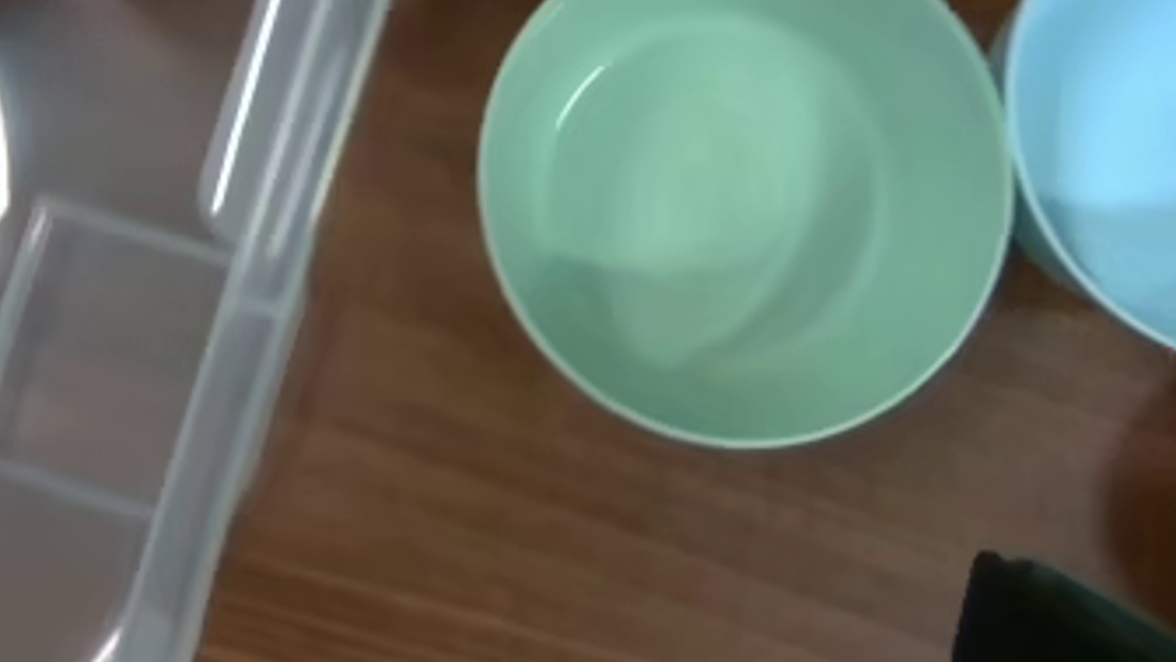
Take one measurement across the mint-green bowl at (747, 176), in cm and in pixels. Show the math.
Actual size ≈ 11.9 cm
Edge pixels: (481, 180), (1009, 180)
Apparent size = 1009 - 481 = 528 px
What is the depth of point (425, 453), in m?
0.294
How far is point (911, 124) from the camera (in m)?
0.281
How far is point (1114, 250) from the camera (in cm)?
29.7
